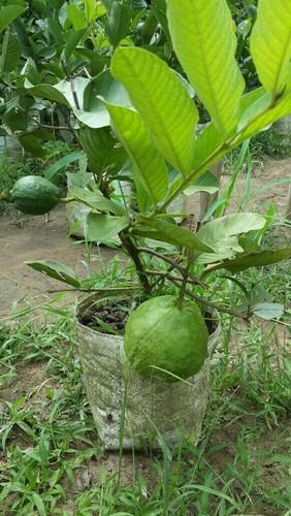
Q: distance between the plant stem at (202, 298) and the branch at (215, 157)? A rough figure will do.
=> Around 0.4 m.
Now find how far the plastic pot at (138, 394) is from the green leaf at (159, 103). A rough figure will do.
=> Straight line: 0.6 m.
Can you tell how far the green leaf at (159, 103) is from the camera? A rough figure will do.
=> 1.0 m from the camera.
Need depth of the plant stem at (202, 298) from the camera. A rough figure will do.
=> 1.4 m or so.
